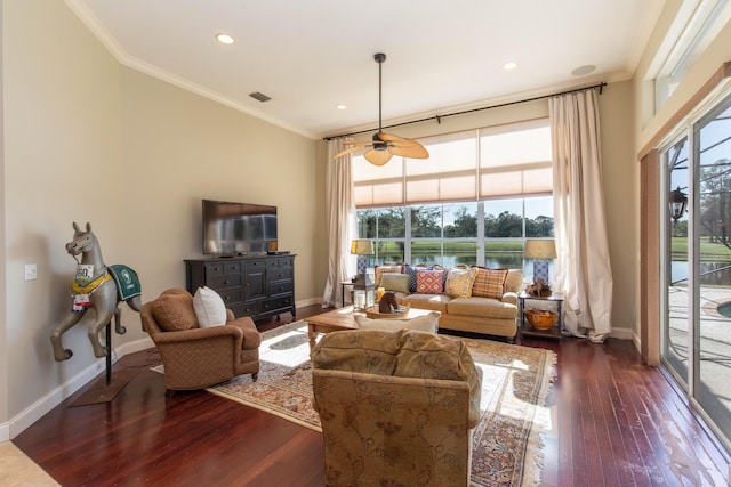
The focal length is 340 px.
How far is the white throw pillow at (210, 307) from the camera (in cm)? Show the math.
Opposite edges: (206, 286), (206, 328)
True size ≈ 37.6 cm
Size in the image = 328 − 286 = 42 px
Depth = focal length × true size ÷ size in the image = 340 × 37.6 ÷ 42 = 304.4 cm
